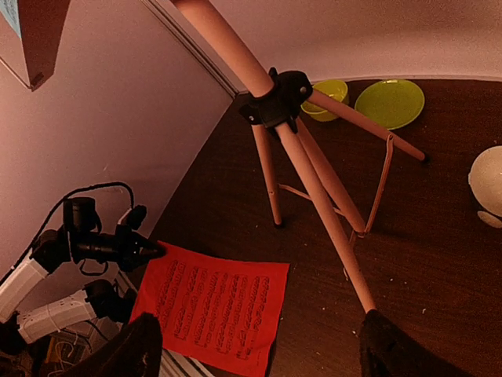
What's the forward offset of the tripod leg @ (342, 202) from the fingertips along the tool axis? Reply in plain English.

For the fingertips to be even with the tripod leg @ (342, 202), the arm must advance 20.2 centimetres.

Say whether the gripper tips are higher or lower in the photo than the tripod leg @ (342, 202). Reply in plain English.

In the photo, the gripper tips appear lower than the tripod leg @ (342, 202).

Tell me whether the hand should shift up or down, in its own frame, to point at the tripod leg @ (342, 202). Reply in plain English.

For pointing at the tripod leg @ (342, 202), the required vertical shift in gripper coordinates is down.

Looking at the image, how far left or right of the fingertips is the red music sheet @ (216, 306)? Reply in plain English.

The lateral shift required before the jaws line up with the red music sheet @ (216, 306) is 7.5 centimetres left.

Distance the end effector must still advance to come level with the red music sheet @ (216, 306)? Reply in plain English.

Projected onto the approach axis, the distance from the fingertips to the red music sheet @ (216, 306) comes to 27.7 centimetres.

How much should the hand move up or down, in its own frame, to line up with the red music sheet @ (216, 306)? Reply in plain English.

The TCP, moving up or down in the gripper's own frame to center on the red music sheet @ (216, 306), needs to go 31.1 centimetres down.

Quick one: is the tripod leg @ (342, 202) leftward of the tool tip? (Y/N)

N.

